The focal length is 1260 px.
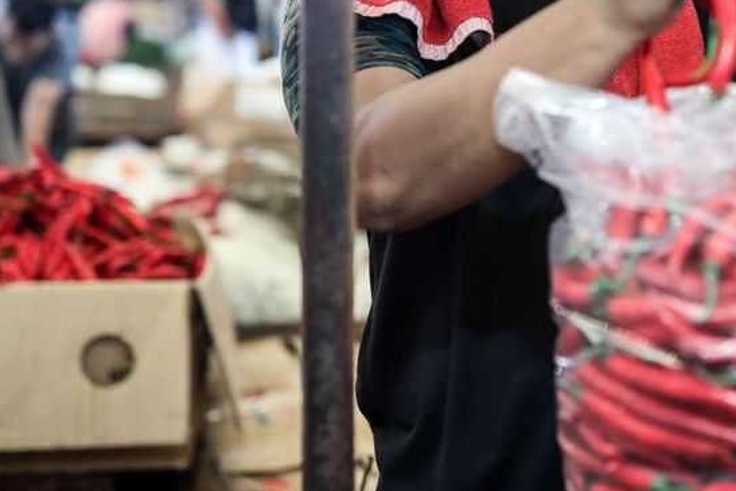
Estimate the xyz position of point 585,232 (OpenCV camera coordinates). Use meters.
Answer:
(0.19, -0.01, 1.09)

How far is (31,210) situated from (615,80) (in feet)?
8.38

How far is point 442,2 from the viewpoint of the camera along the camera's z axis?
1.63 meters

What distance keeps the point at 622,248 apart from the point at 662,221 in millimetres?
44

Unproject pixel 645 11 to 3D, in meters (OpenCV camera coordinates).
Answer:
(0.25, -0.21, 1.09)

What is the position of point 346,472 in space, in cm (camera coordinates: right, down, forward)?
(-2, 21, 120)

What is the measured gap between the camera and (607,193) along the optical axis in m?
1.07

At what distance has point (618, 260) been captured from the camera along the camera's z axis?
106 cm

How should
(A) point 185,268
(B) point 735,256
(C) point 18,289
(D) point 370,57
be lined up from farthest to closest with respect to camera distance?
(A) point 185,268 > (C) point 18,289 > (D) point 370,57 > (B) point 735,256

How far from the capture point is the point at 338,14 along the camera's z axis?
1.12 metres

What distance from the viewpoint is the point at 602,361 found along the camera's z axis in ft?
3.56

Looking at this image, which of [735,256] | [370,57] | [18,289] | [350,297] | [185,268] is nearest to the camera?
[735,256]

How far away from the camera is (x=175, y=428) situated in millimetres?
3204

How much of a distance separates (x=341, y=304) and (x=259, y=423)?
2615 mm

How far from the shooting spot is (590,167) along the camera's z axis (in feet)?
3.55

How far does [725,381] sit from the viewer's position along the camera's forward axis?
0.99 meters

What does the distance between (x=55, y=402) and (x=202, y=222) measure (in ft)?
6.14

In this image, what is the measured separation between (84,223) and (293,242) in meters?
1.30

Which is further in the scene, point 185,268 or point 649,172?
point 185,268

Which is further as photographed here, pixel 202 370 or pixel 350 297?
pixel 202 370

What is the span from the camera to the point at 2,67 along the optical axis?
24.5ft

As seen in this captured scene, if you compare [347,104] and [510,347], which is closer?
[347,104]

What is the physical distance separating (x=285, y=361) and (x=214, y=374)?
0.43 meters
